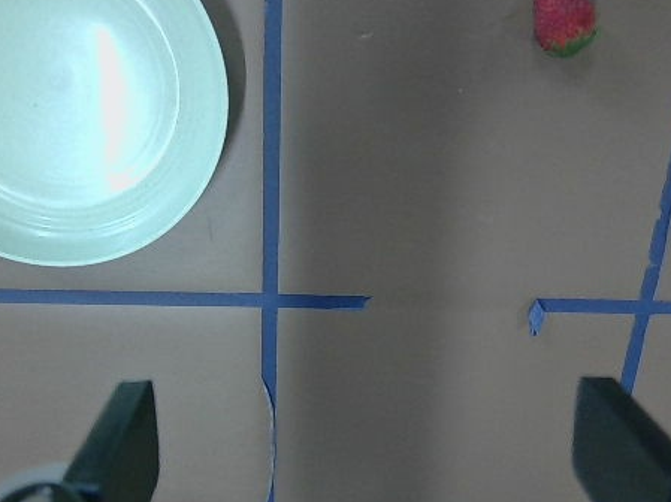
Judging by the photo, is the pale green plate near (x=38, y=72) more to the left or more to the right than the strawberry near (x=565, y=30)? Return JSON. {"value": "left"}
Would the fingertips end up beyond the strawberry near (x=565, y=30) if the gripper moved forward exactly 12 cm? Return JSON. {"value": false}
